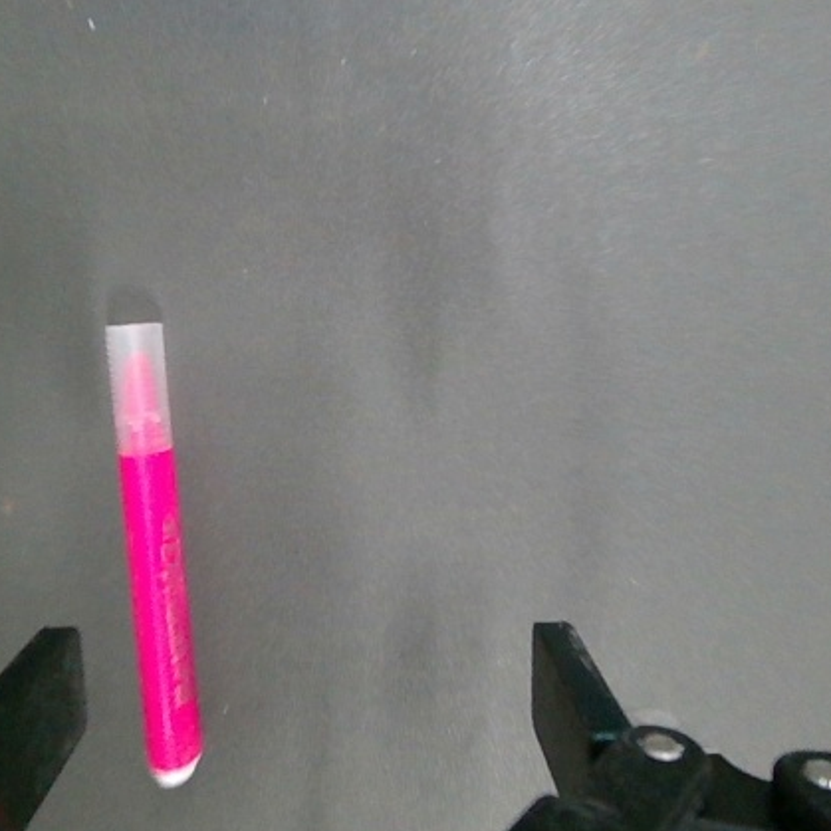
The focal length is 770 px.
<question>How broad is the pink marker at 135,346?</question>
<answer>1.5 centimeters</answer>
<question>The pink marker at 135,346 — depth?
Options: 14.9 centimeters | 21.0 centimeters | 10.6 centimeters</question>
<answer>21.0 centimeters</answer>
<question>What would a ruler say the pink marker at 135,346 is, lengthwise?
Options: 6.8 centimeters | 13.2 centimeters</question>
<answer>13.2 centimeters</answer>
